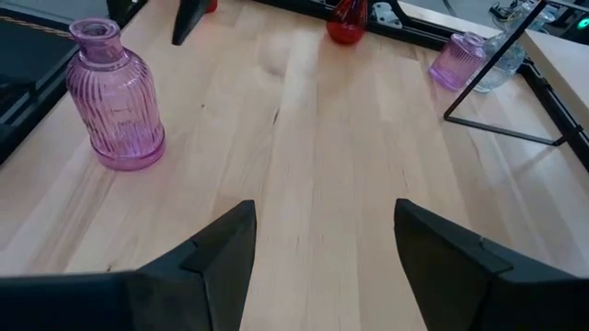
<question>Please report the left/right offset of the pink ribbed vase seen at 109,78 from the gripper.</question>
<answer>14.6 centimeters left</answer>
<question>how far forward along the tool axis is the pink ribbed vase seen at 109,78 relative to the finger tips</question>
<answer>approximately 13.0 centimeters</answer>
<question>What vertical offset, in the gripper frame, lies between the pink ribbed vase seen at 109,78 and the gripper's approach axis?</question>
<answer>3.9 centimeters up</answer>
